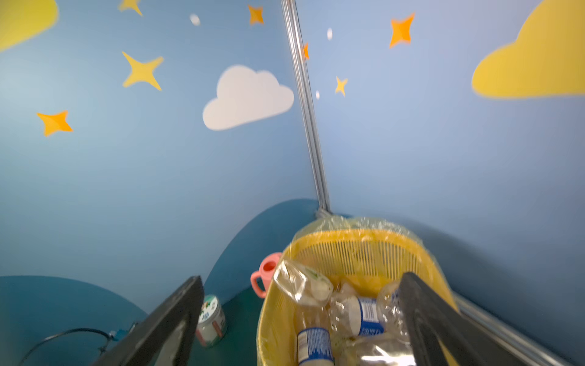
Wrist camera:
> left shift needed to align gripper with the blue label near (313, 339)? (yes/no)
no
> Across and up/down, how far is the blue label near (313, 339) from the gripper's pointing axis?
right 3.3 cm, down 29.0 cm
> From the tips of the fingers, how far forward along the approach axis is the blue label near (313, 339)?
11.5 cm
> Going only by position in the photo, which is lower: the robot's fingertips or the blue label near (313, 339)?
the blue label near (313, 339)
